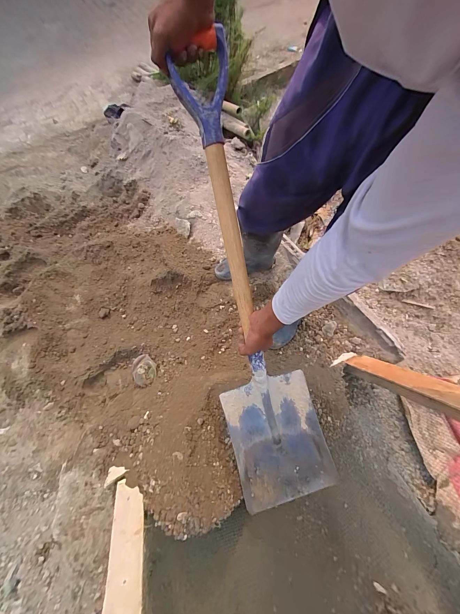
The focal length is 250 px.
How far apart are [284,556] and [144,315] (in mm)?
986

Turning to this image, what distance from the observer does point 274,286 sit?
110.8 centimetres

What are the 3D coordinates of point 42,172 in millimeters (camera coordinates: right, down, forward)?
(-1454, -1043, 1954)

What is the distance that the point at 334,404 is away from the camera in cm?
79.4

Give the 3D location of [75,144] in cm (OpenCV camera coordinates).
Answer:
(-133.3, -139.9, 217.1)

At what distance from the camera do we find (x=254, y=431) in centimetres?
67.7

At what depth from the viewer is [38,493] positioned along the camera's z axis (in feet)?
2.890

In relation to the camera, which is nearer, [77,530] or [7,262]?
[77,530]

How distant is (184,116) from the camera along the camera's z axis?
1661mm

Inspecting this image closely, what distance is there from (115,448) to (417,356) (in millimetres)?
1242

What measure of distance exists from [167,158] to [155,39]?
4.266 feet

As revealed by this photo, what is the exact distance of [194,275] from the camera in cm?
112.6

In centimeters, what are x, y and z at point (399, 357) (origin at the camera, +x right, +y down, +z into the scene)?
(61.3, 18.2, 90.9)

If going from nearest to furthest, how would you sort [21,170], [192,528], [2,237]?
[192,528] < [2,237] < [21,170]

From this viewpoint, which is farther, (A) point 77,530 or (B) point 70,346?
(B) point 70,346

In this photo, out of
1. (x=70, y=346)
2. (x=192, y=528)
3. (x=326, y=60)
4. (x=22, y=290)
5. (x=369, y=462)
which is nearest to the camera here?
(x=326, y=60)

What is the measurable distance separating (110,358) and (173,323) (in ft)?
0.983

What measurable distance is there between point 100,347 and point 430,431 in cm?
135.1

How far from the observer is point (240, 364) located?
938 millimetres

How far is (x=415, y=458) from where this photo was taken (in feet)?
2.917

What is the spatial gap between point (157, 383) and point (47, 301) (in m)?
0.773

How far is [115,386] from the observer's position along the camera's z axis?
1.031 metres

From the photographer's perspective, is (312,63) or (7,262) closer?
(312,63)
